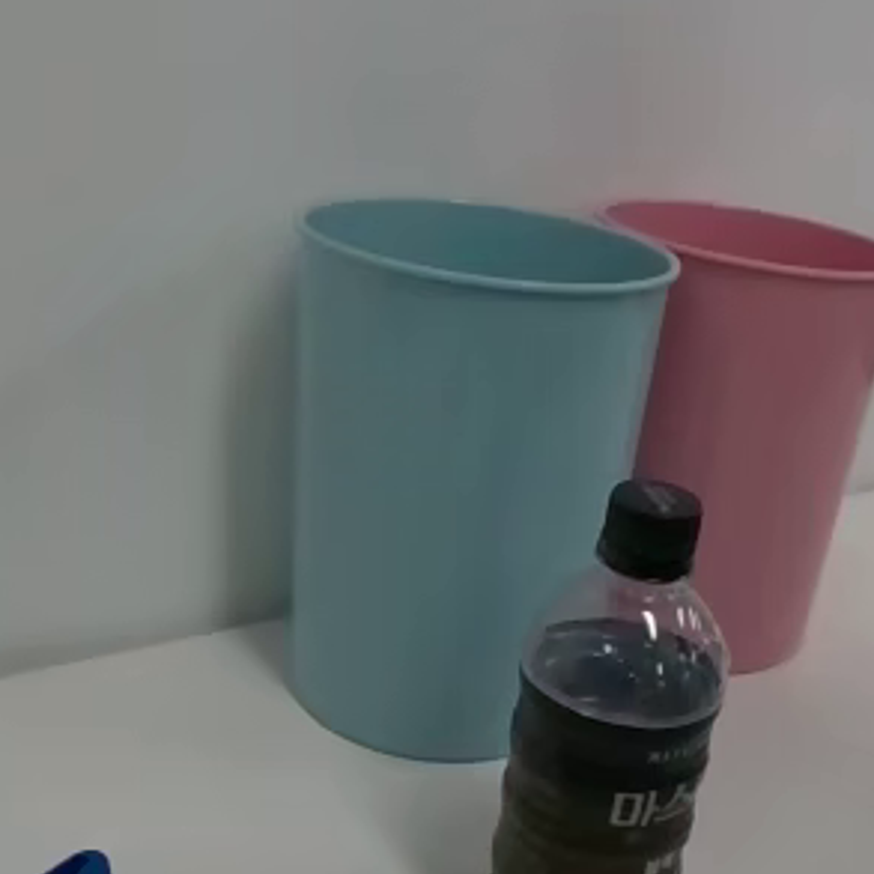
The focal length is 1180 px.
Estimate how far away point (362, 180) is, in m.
0.56
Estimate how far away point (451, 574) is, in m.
0.49
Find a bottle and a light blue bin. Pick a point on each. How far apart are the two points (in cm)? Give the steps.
Bottle: at (615, 708), depth ~ 36.5 cm
Light blue bin: at (457, 416), depth ~ 45.7 cm
Difference in the image plane ~ 11.6 cm
Depth difference = 45.7 - 36.5 = 9.2 cm
Total distance = sqrt(difference in the image plane**2 + depth difference**2) = sqrt(11.6**2 + 9.2**2) = 14.8 cm
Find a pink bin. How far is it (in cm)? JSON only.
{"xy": [765, 365], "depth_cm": 54.9}
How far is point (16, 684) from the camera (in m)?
0.54
